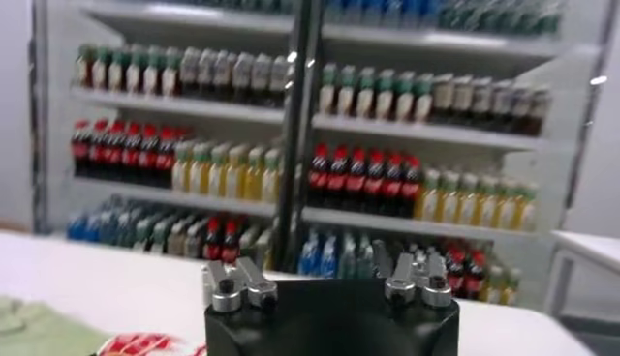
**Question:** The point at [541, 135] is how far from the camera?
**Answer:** about 1.22 meters

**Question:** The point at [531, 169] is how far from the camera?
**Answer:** about 1.30 meters

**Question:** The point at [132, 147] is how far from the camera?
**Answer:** about 1.29 meters

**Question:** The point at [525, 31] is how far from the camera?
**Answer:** about 1.22 meters

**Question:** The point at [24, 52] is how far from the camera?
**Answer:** about 1.88 meters

